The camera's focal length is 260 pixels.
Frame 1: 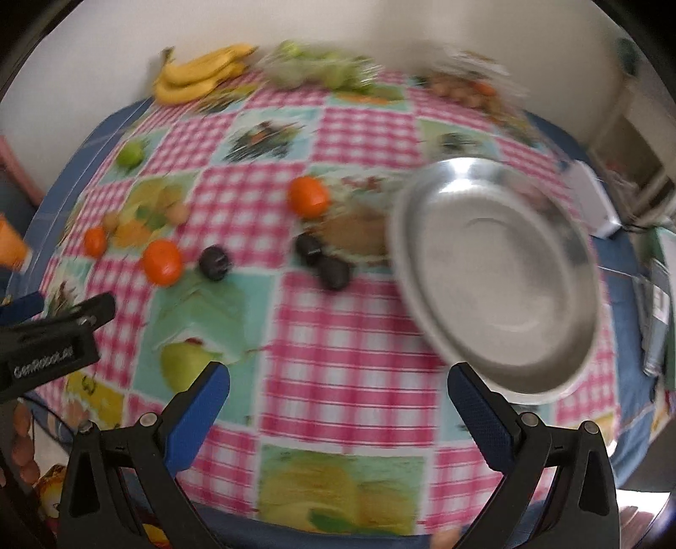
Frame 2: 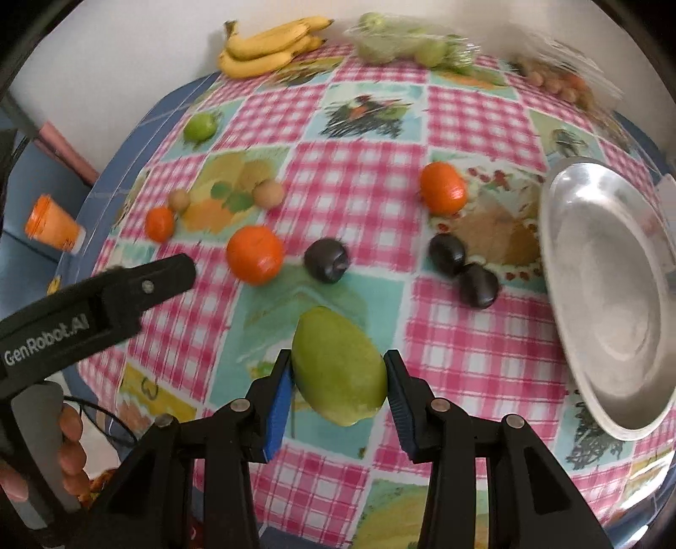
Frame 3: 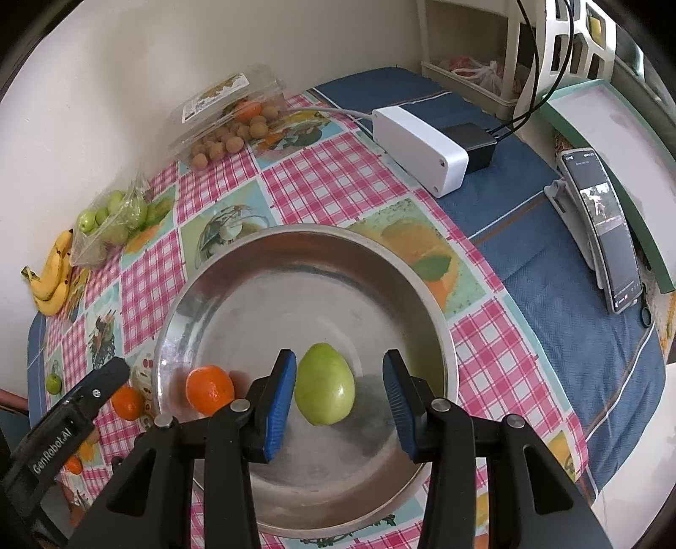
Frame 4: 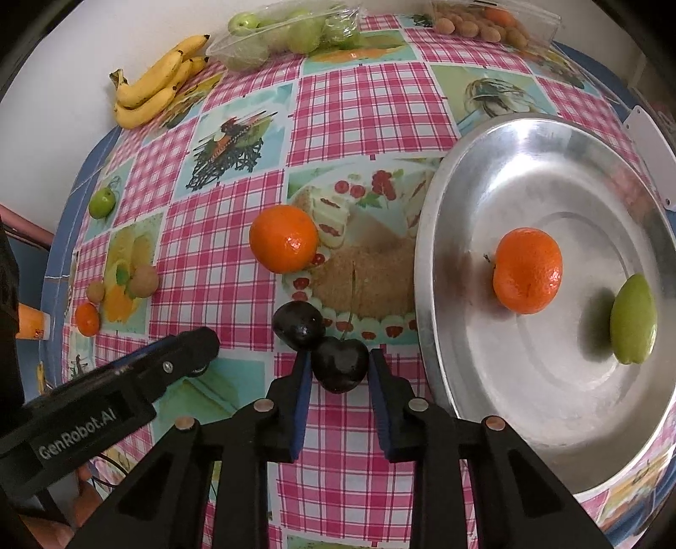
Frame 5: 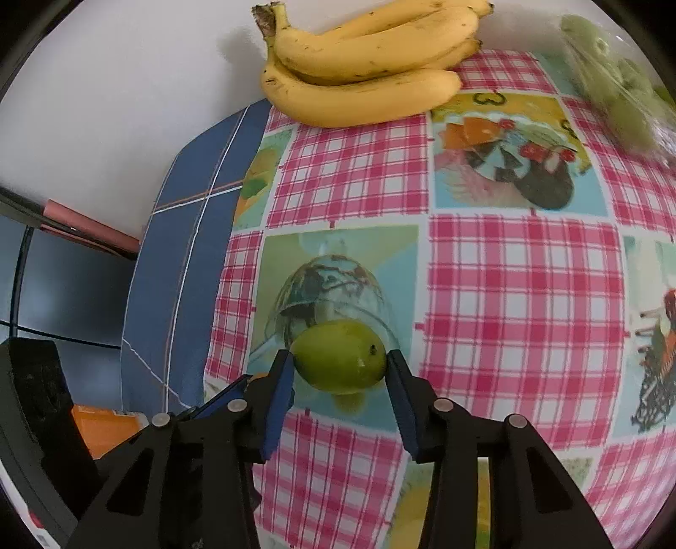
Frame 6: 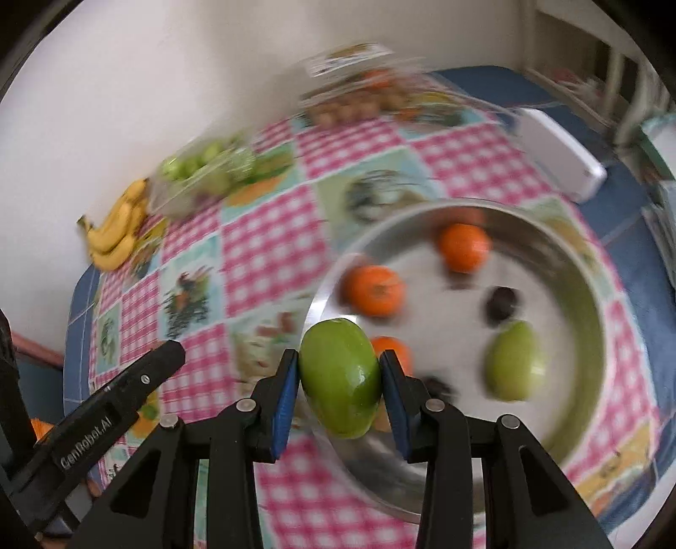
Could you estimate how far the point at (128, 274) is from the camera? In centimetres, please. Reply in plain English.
In camera coordinates, the point at (128, 274) has a depth of 35 cm.
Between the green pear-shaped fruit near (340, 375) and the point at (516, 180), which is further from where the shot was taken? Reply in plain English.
Between the point at (516, 180) and the green pear-shaped fruit near (340, 375), the object deeper in the scene is the point at (516, 180).
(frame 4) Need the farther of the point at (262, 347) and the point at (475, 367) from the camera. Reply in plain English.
As for the point at (262, 347) and the point at (475, 367), the farther away is the point at (262, 347).
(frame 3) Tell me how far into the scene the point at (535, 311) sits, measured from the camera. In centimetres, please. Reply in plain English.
The point at (535, 311) sits 17 cm from the camera.
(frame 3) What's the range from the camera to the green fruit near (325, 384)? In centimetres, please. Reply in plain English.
Seen from the camera, the green fruit near (325, 384) lies at a depth of 15 cm.
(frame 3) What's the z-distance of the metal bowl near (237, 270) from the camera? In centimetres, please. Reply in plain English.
The distance between the lens and the metal bowl near (237, 270) is 21 cm.
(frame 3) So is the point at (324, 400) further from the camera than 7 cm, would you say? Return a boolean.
true
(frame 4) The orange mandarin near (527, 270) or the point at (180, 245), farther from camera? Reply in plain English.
When the orange mandarin near (527, 270) and the point at (180, 245) are compared by camera distance, the farther is the point at (180, 245).
